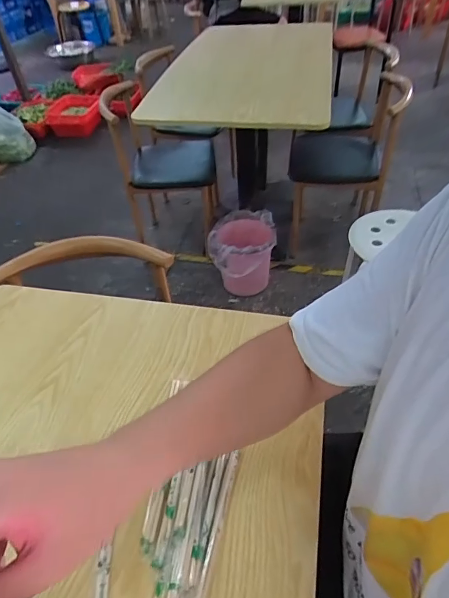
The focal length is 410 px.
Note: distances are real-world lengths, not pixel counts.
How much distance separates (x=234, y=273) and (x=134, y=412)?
103.4 cm

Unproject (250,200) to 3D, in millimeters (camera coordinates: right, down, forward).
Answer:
(123, -463, 1947)

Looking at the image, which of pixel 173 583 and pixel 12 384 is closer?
pixel 173 583

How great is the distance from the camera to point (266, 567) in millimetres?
403

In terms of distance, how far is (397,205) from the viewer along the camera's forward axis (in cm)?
203.5

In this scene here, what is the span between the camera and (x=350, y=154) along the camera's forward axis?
5.252 feet

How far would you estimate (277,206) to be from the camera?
1.845 m

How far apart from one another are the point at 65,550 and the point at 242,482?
0.262m

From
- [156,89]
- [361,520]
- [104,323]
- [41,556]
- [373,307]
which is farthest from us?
[156,89]

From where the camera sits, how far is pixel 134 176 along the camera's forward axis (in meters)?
1.558

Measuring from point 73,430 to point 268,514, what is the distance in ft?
0.862

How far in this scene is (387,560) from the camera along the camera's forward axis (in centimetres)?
36.0

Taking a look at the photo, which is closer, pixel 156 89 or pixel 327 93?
pixel 156 89

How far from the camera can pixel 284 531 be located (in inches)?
16.63

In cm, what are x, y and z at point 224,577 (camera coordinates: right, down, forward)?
(0.0, 26.7, 39.7)

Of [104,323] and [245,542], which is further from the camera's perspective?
[104,323]

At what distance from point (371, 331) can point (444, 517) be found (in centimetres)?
14.5

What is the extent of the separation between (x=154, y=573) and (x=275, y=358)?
23.7 cm

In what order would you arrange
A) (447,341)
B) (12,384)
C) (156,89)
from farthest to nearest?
(156,89) → (12,384) → (447,341)

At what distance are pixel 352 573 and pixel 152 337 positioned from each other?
1.288ft

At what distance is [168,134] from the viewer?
1820mm

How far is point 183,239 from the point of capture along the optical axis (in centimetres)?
206.8

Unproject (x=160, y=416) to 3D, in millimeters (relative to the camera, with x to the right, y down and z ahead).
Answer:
(-51, 93, 329)
